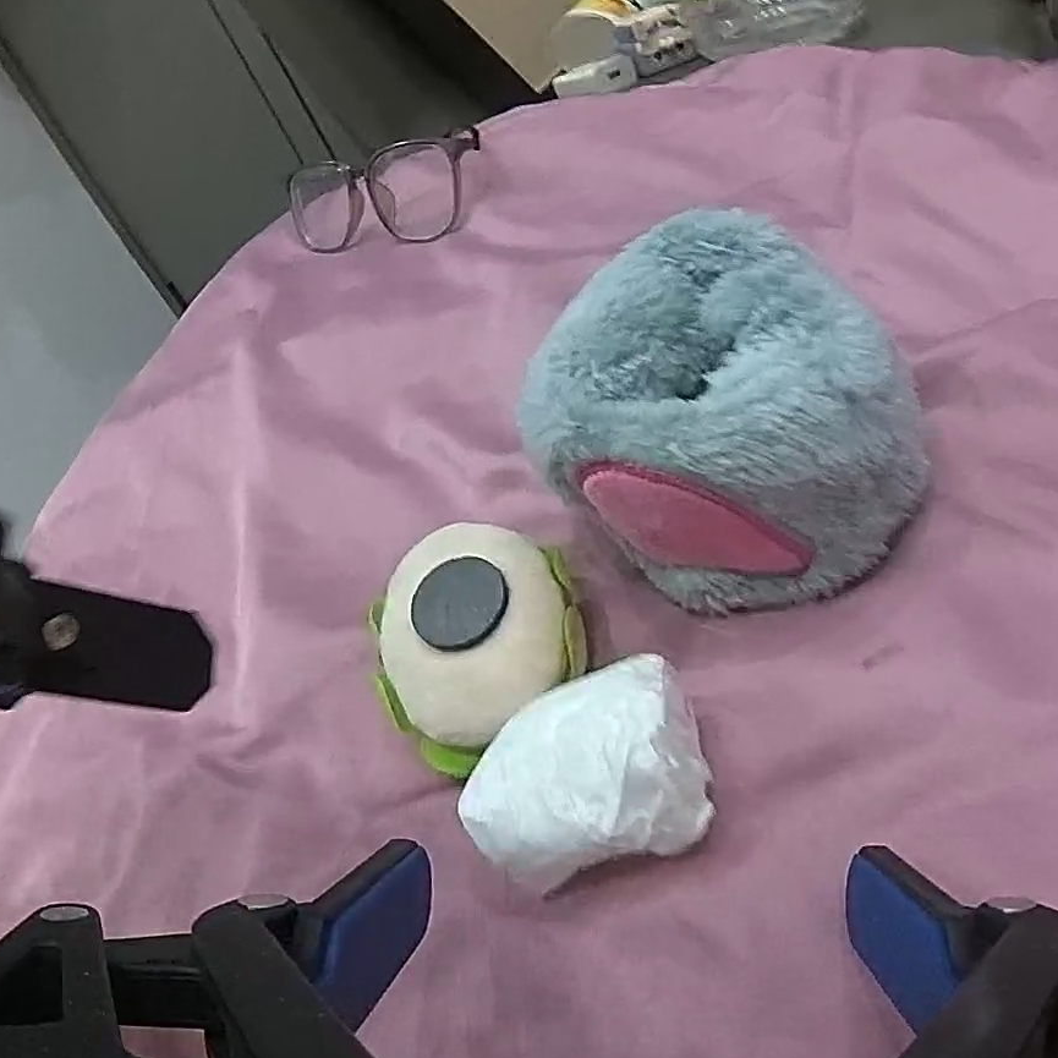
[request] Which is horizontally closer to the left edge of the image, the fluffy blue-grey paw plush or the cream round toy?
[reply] the cream round toy
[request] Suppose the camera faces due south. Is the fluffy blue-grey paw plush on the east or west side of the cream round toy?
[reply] west
